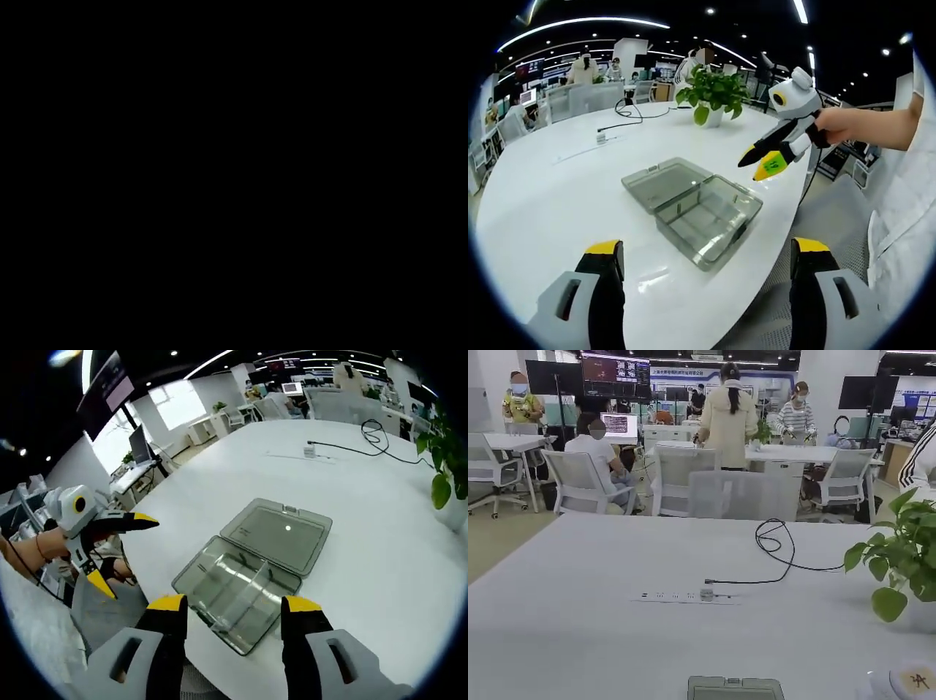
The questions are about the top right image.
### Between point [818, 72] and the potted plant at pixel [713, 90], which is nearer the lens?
the potted plant at pixel [713, 90]

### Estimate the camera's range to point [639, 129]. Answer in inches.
23.4 in

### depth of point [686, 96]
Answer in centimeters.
64.7 cm

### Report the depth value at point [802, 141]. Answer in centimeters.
18.3 cm

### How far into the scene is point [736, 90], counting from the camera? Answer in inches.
24.5 in

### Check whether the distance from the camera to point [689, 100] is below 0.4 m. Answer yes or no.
no

